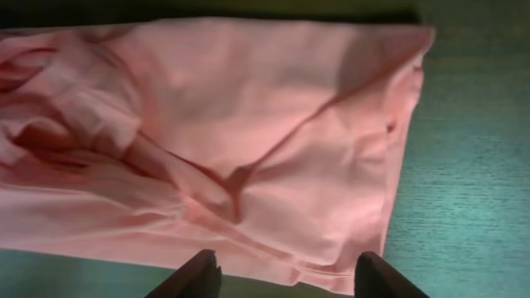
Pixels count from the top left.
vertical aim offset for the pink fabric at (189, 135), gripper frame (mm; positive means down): -1
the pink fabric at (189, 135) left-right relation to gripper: left
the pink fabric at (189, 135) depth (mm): 192
